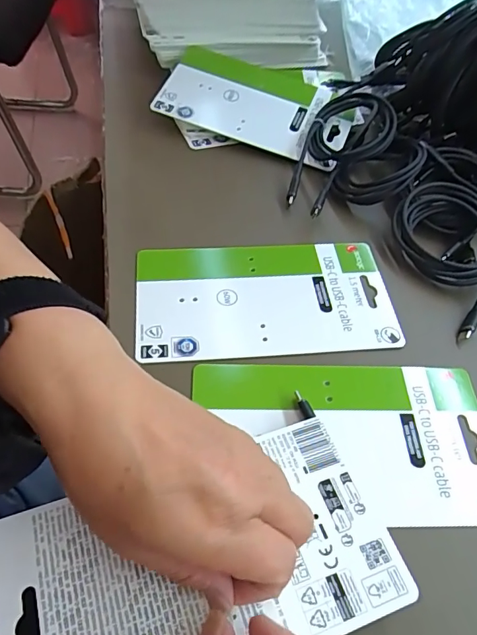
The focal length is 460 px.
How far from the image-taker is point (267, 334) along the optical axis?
1.013ft

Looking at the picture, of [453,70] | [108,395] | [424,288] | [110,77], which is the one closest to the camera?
[108,395]

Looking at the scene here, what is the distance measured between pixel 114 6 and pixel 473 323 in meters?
0.562

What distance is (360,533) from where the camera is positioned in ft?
0.722

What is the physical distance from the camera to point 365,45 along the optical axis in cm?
54.4

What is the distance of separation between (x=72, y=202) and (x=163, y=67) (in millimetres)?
351

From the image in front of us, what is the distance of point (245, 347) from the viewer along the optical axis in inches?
11.87

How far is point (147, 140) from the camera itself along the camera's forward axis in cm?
44.2

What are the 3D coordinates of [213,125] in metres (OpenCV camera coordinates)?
(-0.023, -0.176, 0.435)

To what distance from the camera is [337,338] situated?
12.16 inches

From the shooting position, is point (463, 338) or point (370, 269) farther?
point (370, 269)

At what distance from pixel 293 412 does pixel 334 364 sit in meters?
0.048

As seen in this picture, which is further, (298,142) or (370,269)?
(298,142)

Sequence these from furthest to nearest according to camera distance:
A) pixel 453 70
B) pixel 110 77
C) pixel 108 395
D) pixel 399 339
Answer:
pixel 110 77, pixel 453 70, pixel 399 339, pixel 108 395

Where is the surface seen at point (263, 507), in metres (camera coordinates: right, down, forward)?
(0.010, 0.077, 0.181)

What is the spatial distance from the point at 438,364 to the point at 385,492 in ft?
0.333

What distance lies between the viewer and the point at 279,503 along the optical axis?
0.186 meters

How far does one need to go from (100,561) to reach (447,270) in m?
0.293

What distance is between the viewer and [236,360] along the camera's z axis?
296 millimetres

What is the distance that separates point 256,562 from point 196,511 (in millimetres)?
32

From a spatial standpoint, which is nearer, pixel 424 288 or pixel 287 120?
pixel 424 288

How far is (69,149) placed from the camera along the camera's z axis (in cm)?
162.3

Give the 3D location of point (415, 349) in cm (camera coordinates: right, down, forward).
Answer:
(12.0, 2.2, 30.8)
